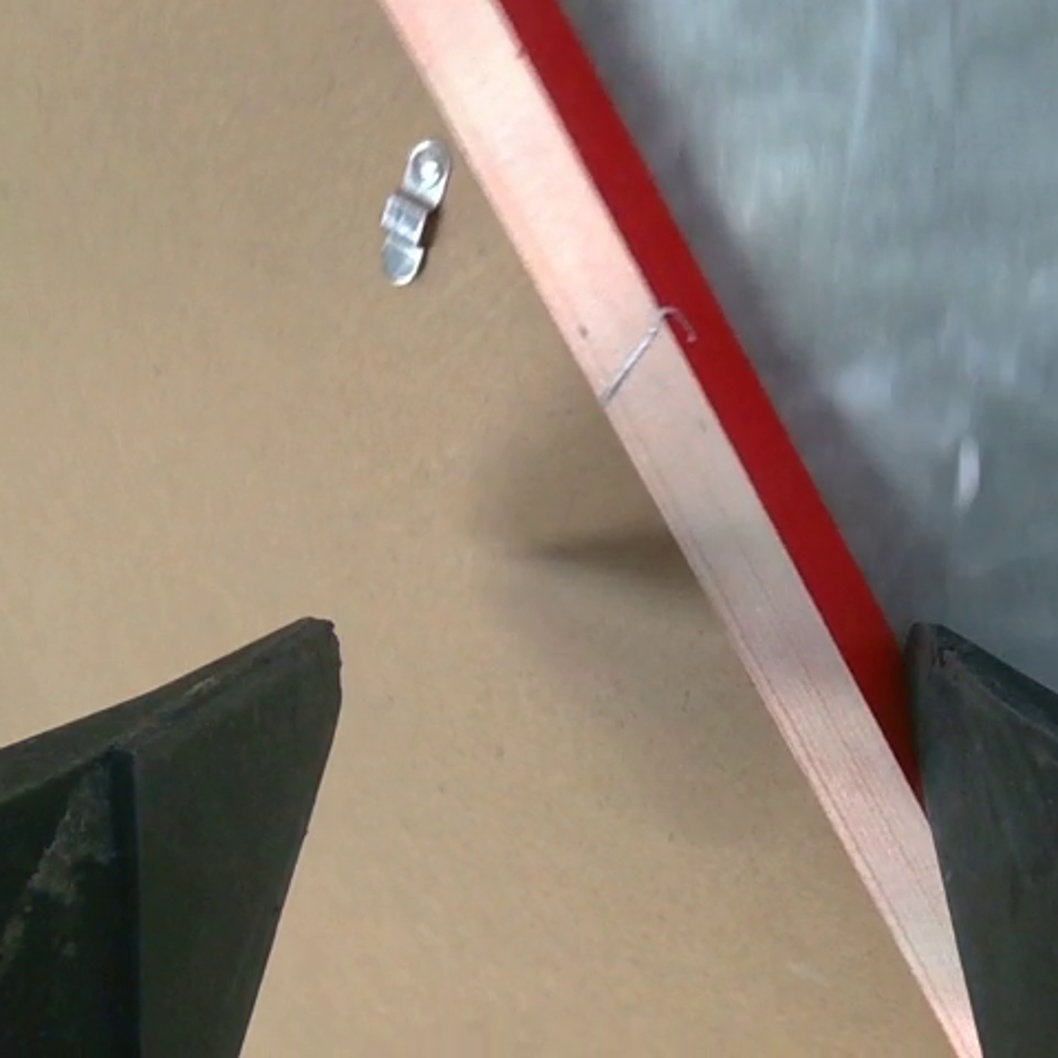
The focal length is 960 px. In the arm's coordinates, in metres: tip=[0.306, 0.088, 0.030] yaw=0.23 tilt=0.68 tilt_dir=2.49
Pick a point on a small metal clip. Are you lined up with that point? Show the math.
Small metal clip: at (411, 208)
Going straight down, the gripper lands at: (664, 603)
Offset right in the image ≈ -0.046 m
Offset up in the image ≈ 0.063 m
Image right, in the arm's axes = (cos(yaw), sin(yaw)) = (cos(0.23), sin(0.23)) = (0.974, 0.228)
Image up, in the arm's axes = (-sin(yaw), cos(yaw)) = (-0.228, 0.974)
Move = offset right × image right + offset up × image up = -0.046 × (0.974, 0.228) + 0.063 × (-0.228, 0.974) = (-0.059, 0.051) m
Target = tip + move = (0.306, 0.088) + (-0.059, 0.051) = (0.247, 0.139) m
Distance to move = √((-0.059)² + 0.051²) = 0.078 m
Lined up (within 0.02 m)? 0.078 ≥ 0.02, so no
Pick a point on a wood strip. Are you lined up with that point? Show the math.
Wood strip: at (521, 155)
Going straight down, the gripper lands at: (664, 603)
Offset right in the image ≈ -0.019 m
Offset up in the image ≈ 0.071 m
Image right, in the arm's axes = (cos(yaw), sin(yaw)) = (cos(0.23), sin(0.23)) = (0.974, 0.228)
Image up, in the arm's axes = (-sin(yaw), cos(yaw)) = (-0.228, 0.974)
Move = offset right × image right + offset up × image up = -0.019 × (0.974, 0.228) + 0.071 × (-0.228, 0.974) = (-0.035, 0.065) m
Target = tip + move = (0.306, 0.088) + (-0.035, 0.065) = (0.271, 0.153) m
Distance to move = √((-0.035)² + 0.065²) = 0.074 m
Lined up (within 0.02 m)? 0.074 ≥ 0.02, so no
